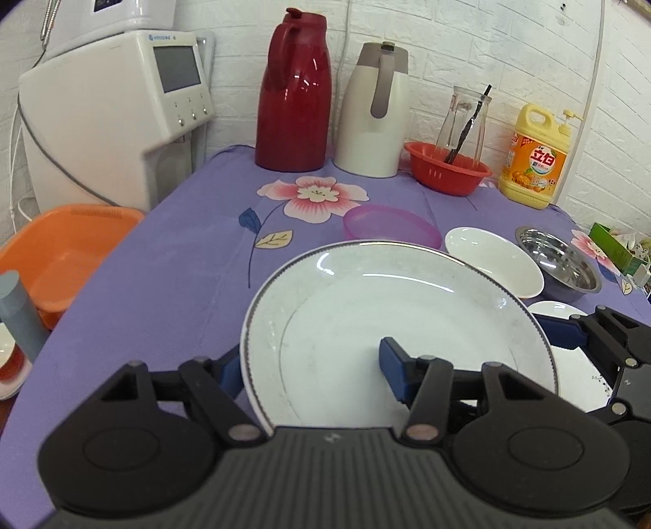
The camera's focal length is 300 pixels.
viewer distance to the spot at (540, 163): 54 centimeters
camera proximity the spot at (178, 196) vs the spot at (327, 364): the spot at (327, 364)
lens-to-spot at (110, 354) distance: 18 centimeters
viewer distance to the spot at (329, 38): 50 centimeters
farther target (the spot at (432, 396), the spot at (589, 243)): the spot at (589, 243)
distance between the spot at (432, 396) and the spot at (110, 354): 23 centimeters
